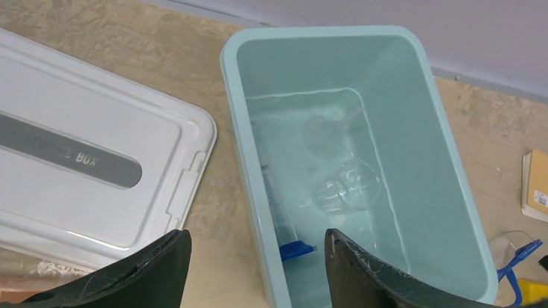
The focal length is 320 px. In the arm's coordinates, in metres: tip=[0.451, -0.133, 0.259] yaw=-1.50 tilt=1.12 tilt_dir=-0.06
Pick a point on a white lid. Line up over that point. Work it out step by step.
White lid: pixel (82, 149)
Where the gripper would land: (211, 257)
Error right in the image ≈ -0.144 m
Error up in the image ≈ 0.111 m
Image right, in the arm's axes = (cos(yaw), sin(yaw)) = (cos(-1.50), sin(-1.50)) = (0.071, -0.997)
Image up, in the arm's axes = (-sin(yaw), cos(yaw)) = (0.997, 0.071)
Move = error right × image right + error up × image up = -0.144 × (0.071, -0.997) + 0.111 × (0.997, 0.071) = (0.100, 0.151) m
New position = tip + move = (0.451, -0.133) + (0.100, 0.151) = (0.551, 0.018) m
Length of the move = √(0.100² + 0.151²) = 0.181 m
Lined up already (within 0.02 m)? 0.181 ≥ 0.02, so no
